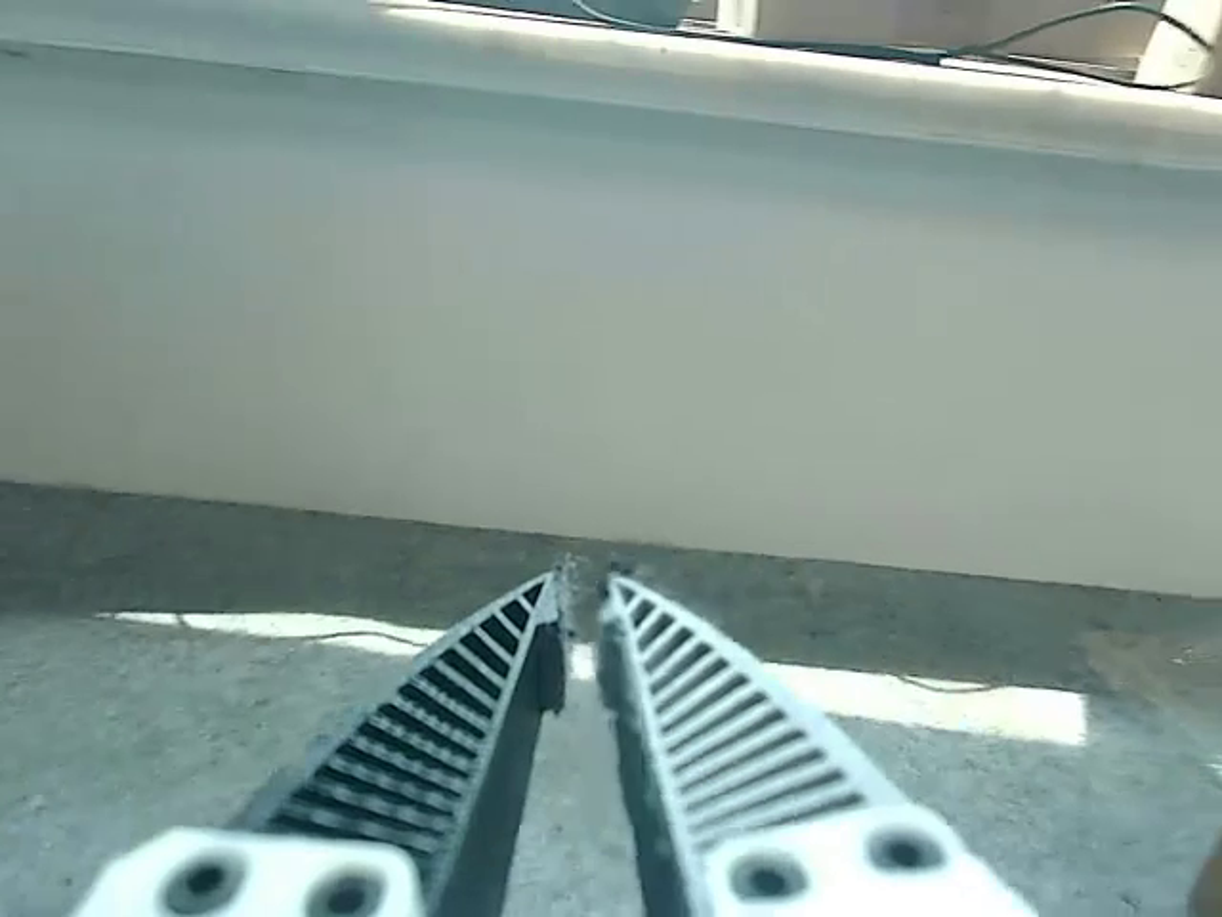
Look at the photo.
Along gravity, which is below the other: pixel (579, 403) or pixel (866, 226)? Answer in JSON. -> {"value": "pixel (579, 403)"}
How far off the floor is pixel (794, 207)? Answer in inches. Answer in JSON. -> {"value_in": 7.9}
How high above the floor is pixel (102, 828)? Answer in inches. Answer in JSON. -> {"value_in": 0.0}
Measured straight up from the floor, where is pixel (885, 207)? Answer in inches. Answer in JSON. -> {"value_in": 8.1}
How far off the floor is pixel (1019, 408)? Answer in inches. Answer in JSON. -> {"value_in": 4.2}
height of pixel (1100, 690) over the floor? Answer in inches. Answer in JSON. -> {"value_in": 0.0}
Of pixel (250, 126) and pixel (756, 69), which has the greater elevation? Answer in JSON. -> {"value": "pixel (756, 69)"}
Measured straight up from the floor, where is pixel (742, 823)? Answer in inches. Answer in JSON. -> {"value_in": 8.0}
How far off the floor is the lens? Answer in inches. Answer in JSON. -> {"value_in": 10.8}
